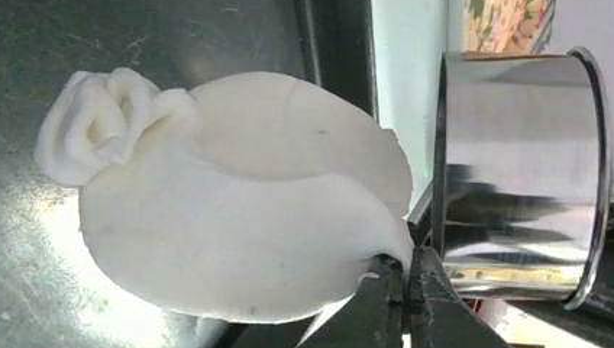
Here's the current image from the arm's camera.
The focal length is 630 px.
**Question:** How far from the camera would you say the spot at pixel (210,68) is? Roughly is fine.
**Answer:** About 24 centimetres

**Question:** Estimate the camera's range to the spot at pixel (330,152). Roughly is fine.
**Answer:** About 14 centimetres

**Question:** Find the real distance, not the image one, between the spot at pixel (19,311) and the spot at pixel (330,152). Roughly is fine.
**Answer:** About 12 centimetres

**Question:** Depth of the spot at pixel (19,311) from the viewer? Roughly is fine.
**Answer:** About 20 centimetres

